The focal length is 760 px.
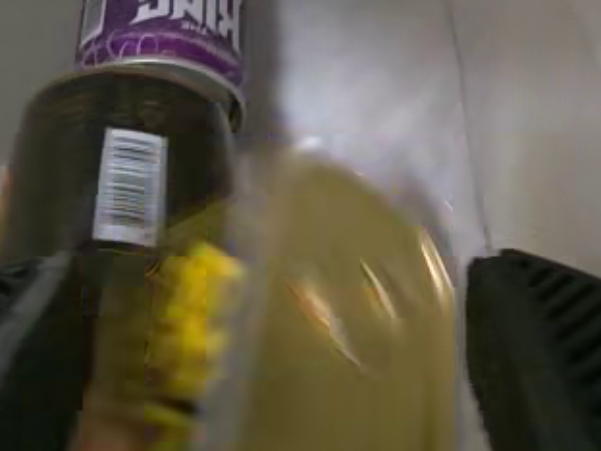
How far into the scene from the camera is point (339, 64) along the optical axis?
10.71 inches

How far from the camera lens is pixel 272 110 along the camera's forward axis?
26.1cm

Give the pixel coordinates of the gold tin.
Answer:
(349,438)

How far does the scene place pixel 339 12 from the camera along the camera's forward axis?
0.283 metres

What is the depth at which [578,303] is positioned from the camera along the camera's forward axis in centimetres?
9.6

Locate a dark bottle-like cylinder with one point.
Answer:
(101, 159)

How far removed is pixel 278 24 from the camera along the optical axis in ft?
0.914

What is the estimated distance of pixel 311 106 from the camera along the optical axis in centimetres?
26.3
